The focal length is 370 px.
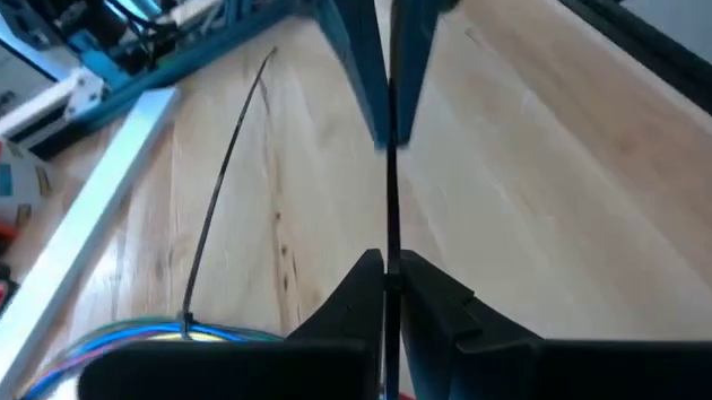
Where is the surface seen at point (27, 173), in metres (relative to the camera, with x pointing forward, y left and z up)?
(0.374, 0.336, 0.027)

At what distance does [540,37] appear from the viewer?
0.749ft

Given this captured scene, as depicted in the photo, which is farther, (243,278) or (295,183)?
(295,183)

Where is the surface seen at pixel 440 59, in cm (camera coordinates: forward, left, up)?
(25.4, -5.9, 9.8)

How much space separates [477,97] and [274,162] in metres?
0.146

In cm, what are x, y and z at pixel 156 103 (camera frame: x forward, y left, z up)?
(37.0, 20.2, 9.8)

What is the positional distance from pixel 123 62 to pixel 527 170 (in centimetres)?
39.6

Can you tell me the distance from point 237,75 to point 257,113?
7.2 centimetres

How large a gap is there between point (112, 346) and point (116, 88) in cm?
27.8

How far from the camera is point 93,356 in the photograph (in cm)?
24.4

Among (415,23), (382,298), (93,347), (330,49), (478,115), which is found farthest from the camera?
(330,49)

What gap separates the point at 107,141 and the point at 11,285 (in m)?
0.158

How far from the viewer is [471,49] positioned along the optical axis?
24.7 cm

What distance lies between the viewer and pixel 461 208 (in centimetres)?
19.1

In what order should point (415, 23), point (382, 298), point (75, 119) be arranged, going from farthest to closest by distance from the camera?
point (75, 119)
point (415, 23)
point (382, 298)

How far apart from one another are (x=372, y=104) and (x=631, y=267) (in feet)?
0.413

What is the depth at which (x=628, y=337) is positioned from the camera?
0.449ft

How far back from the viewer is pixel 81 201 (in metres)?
0.330

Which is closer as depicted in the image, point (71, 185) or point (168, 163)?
point (168, 163)

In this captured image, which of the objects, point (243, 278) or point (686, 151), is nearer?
point (686, 151)

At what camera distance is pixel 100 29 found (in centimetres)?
35.3

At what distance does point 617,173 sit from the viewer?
0.169 metres

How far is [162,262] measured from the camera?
0.863 ft
